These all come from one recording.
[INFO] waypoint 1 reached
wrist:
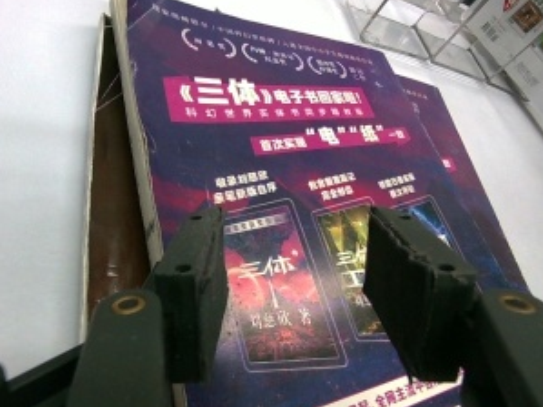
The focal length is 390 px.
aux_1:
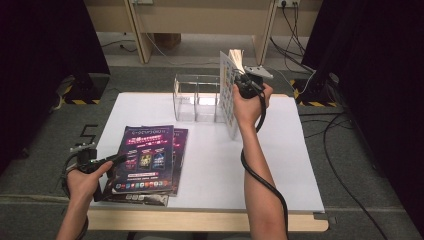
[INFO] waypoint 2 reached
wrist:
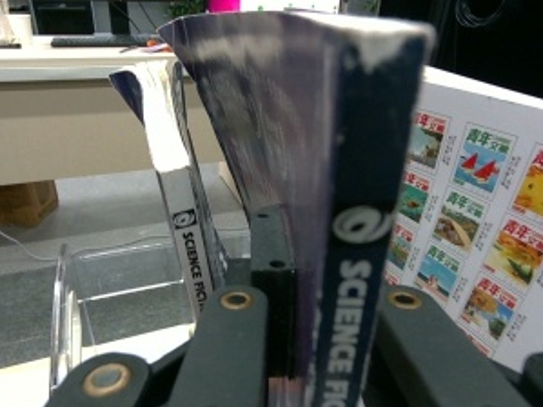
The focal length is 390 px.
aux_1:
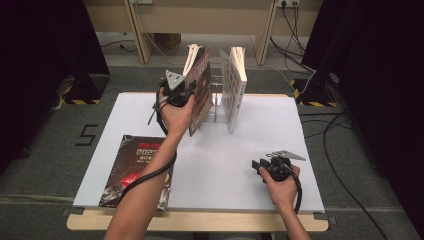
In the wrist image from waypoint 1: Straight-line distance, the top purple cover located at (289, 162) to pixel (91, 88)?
9.6 cm

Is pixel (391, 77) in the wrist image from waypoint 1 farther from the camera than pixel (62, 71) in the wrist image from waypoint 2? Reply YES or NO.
NO

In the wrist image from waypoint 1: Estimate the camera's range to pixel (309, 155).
19.2 cm

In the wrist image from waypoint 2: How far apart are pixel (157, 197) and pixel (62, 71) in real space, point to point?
87.9 cm

